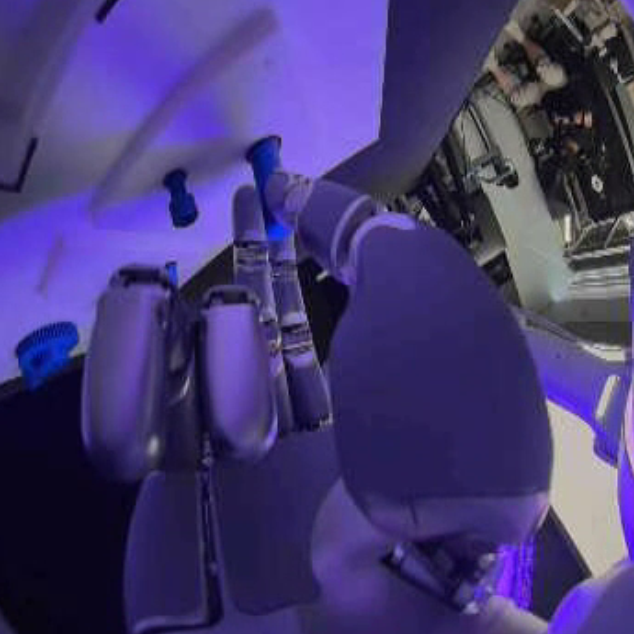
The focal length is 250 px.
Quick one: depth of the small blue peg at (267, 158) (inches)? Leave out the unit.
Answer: 4.5
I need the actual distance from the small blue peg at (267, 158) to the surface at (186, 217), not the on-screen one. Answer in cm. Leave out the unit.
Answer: 4.7
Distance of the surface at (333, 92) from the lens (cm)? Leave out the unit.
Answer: 11.6
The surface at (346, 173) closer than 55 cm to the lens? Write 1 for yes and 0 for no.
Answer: 1
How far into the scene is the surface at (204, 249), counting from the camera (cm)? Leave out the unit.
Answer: 20.9
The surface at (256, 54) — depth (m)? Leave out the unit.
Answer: 0.070
